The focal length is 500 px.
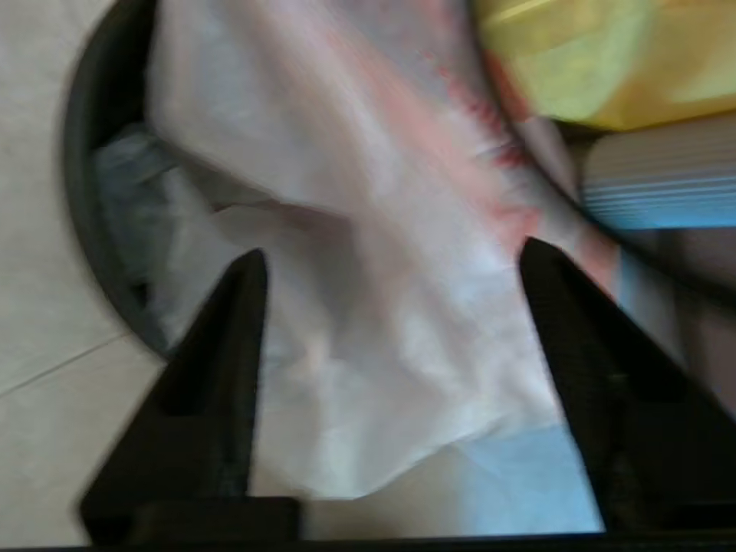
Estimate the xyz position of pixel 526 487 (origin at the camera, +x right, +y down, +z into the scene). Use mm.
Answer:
(262, 352, 825)

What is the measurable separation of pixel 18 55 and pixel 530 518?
920mm

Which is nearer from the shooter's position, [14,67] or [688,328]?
[14,67]

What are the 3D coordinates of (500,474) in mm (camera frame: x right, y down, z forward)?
(210, 317, 792)

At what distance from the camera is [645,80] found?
1.954 feet

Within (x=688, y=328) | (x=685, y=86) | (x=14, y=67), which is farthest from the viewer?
(x=688, y=328)

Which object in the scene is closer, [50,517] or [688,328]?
[50,517]

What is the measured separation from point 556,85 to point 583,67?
0.04 meters

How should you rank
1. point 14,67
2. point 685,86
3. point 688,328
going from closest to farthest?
1. point 14,67
2. point 685,86
3. point 688,328

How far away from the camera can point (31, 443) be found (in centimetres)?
43.3

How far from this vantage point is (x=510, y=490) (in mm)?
806

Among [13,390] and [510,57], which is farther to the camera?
[510,57]

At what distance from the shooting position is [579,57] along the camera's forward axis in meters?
0.62

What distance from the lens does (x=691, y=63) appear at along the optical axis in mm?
544

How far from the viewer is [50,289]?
436 mm

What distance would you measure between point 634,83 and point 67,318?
67.5 centimetres

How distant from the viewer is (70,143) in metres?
0.22

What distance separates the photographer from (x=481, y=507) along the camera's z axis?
77.6 centimetres

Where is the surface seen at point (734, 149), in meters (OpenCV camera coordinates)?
(0.396, -0.137, 0.547)

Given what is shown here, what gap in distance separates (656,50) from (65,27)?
60.5 centimetres

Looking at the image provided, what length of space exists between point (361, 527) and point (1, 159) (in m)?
0.58

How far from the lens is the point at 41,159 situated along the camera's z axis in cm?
42.6

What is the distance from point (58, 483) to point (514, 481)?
0.65 meters
